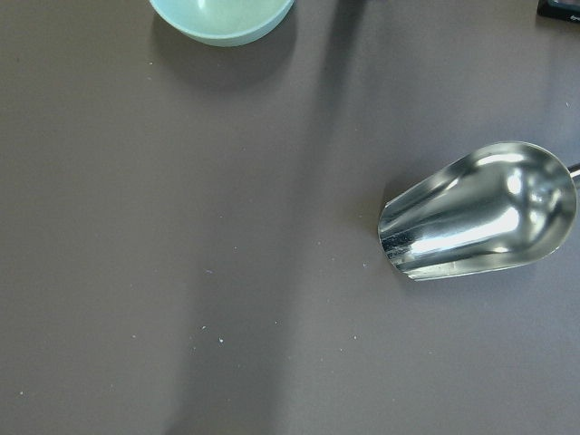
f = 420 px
the spot at (423, 159) z-depth = 36.7 centimeters
depth at the spot at (420, 258) = 34.7 centimeters
the metal scoop at pixel (480, 213) depth = 33.7 centimeters
depth of the spot at (555, 26) = 36.4 centimeters
d(the spot at (423, 159), the metal scoop at pixel (480, 213)) = 6.7 centimeters
straight-line distance the spot at (69, 233) to the spot at (420, 258) = 31.5 centimeters
camera depth of the spot at (69, 233) = 38.6 centimeters
